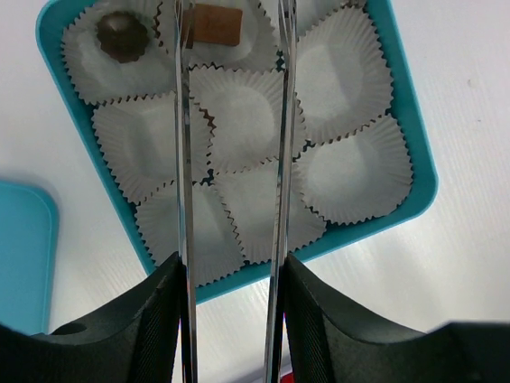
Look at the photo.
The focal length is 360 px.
Q1. If a card slides sideways across the lens and the teal lid is still visible after the white paper cup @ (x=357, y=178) is hidden, which side did the card come from, left or right?
A1. right

Q2. Would pushing the white paper cup to the right, as seen from the camera, move it toward the teal lid?
A2. no

Q3. Does the teal box @ (x=47, y=27) appear somewhere other than left of the photo's centre?
A3. no

